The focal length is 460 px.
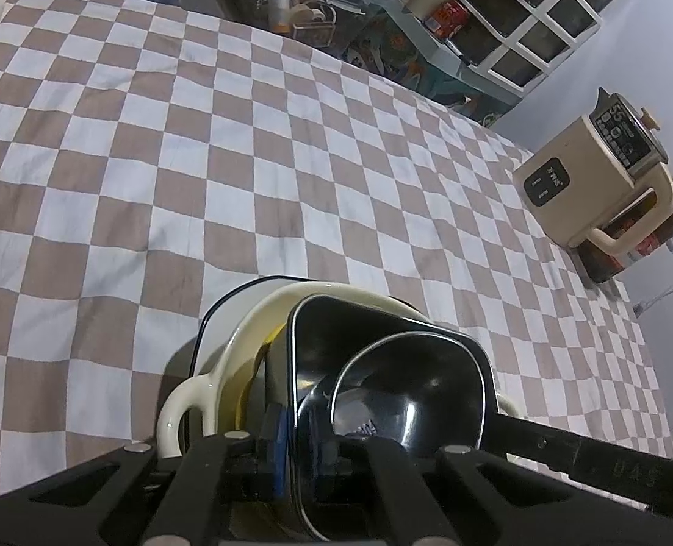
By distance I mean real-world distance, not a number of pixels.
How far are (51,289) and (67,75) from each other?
8.19 inches

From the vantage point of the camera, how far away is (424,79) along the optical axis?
852 mm

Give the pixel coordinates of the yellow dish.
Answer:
[267,331]

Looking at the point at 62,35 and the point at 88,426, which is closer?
the point at 88,426

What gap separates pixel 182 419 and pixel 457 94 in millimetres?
916

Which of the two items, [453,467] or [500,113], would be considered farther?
[500,113]

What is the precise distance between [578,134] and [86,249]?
23.09 inches

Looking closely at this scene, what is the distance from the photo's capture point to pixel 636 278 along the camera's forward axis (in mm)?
779

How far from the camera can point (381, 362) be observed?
0.646 ft

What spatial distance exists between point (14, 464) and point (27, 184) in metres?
0.180

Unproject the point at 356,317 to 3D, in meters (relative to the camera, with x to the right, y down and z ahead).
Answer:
(0.009, 0.019, 0.195)

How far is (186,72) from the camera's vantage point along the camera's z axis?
1.266 feet

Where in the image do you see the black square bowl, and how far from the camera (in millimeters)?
[363, 334], 200 millimeters

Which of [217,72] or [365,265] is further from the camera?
[217,72]

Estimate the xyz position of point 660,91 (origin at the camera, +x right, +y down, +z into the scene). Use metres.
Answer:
(0.667, -0.384, 0.705)

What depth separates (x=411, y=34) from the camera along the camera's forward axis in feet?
2.760

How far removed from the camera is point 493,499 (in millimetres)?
70

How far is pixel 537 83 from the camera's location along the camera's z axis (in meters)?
0.929

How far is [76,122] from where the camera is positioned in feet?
0.962
